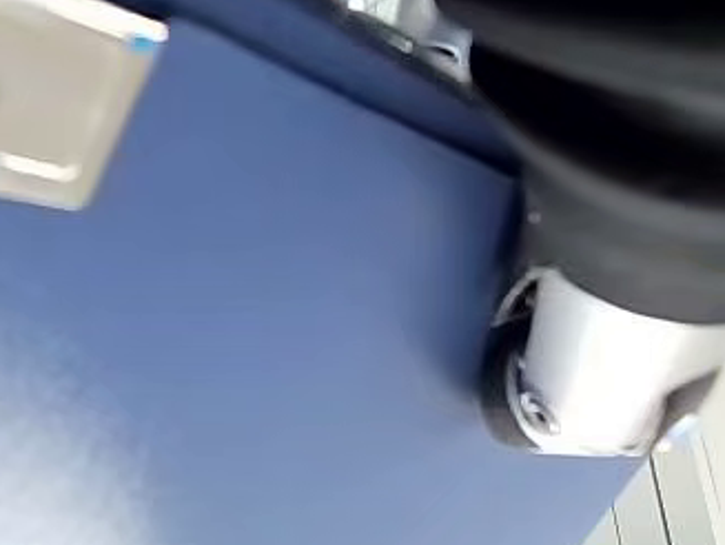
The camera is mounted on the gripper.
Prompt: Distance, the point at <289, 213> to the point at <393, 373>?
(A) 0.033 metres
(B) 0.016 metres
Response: (A) 0.033 metres

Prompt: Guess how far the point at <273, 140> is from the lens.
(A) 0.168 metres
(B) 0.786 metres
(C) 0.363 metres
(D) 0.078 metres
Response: (D) 0.078 metres

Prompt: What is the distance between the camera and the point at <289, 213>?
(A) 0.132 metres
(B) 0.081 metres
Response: (B) 0.081 metres

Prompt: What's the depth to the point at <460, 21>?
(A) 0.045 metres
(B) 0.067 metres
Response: (B) 0.067 metres

